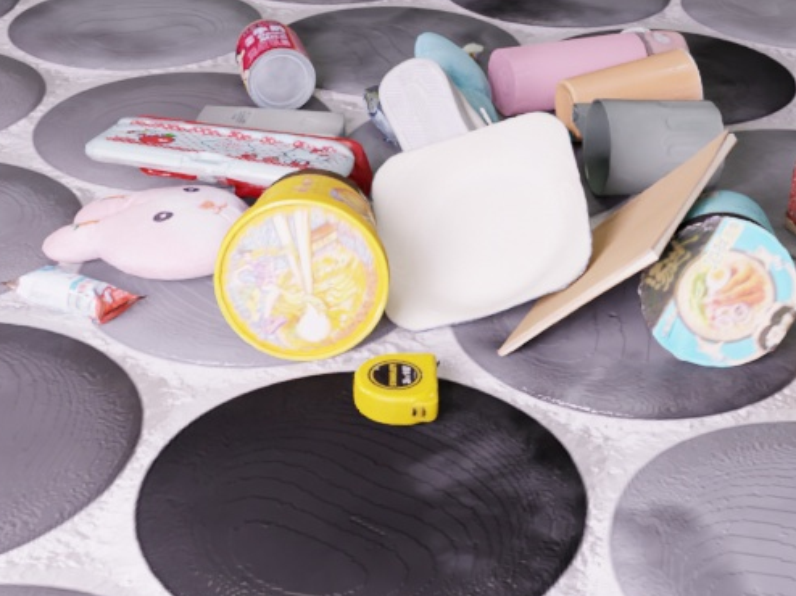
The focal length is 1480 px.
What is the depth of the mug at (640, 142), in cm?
128.6
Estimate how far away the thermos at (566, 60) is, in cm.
145.2
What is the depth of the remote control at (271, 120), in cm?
134.7
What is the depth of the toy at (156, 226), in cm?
113.2
